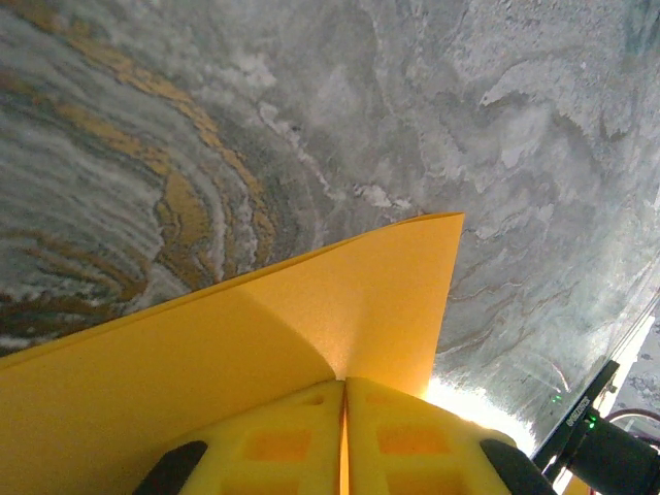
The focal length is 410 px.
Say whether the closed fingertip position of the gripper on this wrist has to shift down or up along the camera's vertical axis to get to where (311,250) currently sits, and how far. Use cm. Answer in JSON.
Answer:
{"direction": "up", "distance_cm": 3.5}

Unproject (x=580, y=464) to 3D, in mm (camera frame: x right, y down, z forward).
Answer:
(226, 200, 369)

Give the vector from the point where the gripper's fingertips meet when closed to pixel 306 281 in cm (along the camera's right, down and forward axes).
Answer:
(-0.6, -2.9, -2.2)

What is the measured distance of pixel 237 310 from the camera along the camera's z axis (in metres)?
0.063

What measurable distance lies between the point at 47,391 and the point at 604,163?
0.626 ft

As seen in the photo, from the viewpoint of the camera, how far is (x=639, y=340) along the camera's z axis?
1.873 ft

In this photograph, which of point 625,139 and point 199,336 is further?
point 625,139

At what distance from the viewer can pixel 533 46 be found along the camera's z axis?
0.093 m

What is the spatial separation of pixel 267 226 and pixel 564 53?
0.309ft

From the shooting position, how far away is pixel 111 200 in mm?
46

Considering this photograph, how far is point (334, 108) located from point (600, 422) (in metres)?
0.441

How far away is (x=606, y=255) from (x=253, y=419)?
0.233 metres

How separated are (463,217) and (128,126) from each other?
0.079 m

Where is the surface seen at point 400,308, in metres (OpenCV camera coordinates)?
(0.015, 0.014, 0.096)

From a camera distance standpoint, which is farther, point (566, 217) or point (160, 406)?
point (566, 217)

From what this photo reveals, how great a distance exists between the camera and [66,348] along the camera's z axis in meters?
0.048

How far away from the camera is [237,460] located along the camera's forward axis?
5.9 cm

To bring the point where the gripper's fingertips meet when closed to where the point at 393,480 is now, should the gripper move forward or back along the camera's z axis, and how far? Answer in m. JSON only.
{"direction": "back", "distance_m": 0.036}

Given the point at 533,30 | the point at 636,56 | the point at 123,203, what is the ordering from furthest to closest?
the point at 636,56 > the point at 533,30 > the point at 123,203

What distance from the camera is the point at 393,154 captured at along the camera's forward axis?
0.245 feet

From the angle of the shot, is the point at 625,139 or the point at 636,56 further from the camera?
the point at 625,139

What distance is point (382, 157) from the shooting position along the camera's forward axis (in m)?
0.073

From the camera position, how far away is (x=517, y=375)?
0.196m

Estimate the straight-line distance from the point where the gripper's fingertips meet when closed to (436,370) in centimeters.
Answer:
4.6

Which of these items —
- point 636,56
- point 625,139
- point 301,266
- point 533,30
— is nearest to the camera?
point 301,266

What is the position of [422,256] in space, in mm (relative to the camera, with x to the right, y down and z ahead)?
(20, 2, 93)
